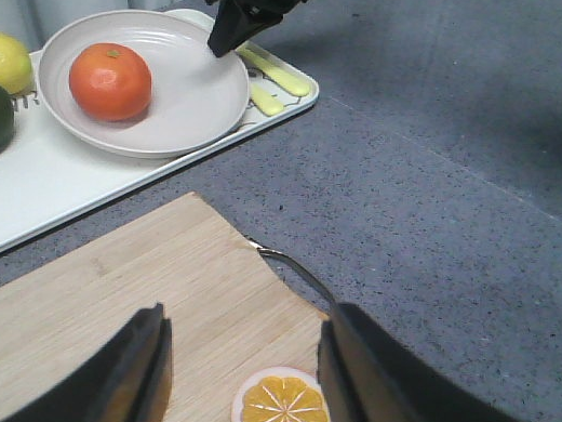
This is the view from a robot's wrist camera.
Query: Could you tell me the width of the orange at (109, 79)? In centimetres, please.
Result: 7.3 cm
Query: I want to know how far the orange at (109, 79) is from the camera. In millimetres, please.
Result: 469 mm
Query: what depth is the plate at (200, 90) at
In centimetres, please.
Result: 55.0 cm
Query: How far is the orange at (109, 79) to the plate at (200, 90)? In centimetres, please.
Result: 11.0 cm
